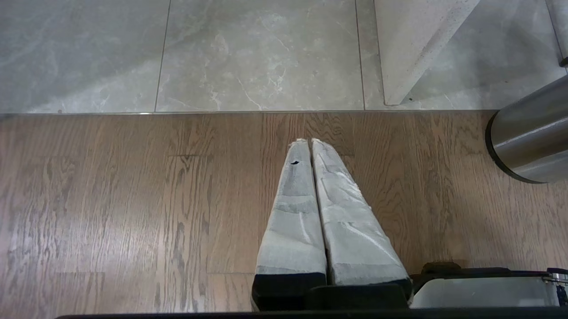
What's the distance to the bin near (528, 137) from the camera position, in metres?
Answer: 0.696m
I'd like the distance from the camera to the point at (429, 130). In metres, please.
Answer: 0.821m
How much is the distance from the point at (429, 130) to the bin near (528, 137), in metres?
Answer: 0.220m
hey which is further back, the point at (447, 26) or the point at (95, 168)
Answer: the point at (95, 168)
Is the point at (151, 19) out past 2m from the camera? True or false?
Answer: false
